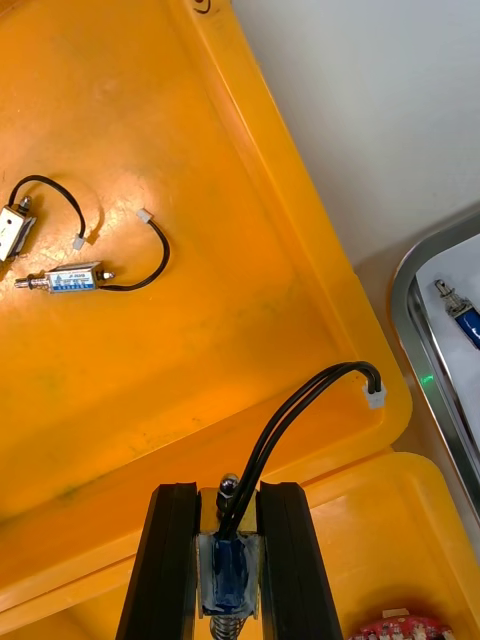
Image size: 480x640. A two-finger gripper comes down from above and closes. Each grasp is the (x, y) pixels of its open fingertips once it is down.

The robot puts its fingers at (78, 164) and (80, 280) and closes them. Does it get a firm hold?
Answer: No

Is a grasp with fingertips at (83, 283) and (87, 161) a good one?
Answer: No

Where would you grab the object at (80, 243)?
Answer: [[49, 234], [118, 227]]

